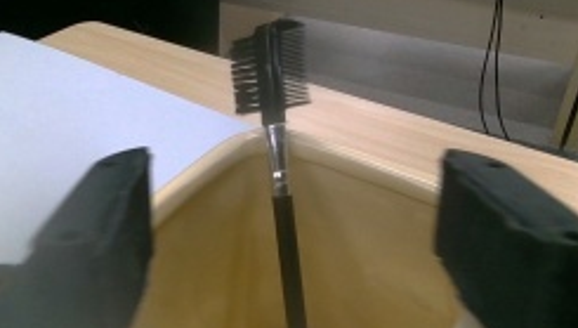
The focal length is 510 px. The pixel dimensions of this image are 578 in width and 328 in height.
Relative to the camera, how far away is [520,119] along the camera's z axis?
142.2cm

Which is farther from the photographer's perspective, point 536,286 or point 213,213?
point 213,213

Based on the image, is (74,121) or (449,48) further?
(449,48)

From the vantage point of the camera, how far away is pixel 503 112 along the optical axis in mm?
1430

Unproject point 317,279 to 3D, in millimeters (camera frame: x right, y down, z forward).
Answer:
(9, 39, 175)

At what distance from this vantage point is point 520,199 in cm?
8.1

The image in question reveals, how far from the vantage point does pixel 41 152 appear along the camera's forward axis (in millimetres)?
335

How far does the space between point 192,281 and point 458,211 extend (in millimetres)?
88

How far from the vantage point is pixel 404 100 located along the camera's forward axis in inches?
61.84

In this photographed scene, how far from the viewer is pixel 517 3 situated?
124.4 centimetres

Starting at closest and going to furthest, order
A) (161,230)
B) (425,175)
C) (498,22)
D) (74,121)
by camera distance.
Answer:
(161,230), (425,175), (74,121), (498,22)

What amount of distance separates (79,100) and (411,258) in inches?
12.59

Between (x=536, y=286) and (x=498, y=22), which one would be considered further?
(x=498, y=22)

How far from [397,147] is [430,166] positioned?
0.095ft

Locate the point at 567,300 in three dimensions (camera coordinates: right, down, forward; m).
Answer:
(0.036, 0.018, 0.070)

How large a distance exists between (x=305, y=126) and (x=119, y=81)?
16.0cm

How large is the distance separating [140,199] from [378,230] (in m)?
0.081

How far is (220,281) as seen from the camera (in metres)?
0.164

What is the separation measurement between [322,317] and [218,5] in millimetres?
1246

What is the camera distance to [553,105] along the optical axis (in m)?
1.358

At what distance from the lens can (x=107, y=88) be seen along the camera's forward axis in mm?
401

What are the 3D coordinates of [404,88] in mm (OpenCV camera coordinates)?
(339, -225, 1544)

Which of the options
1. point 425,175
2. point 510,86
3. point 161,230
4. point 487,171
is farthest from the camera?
point 510,86
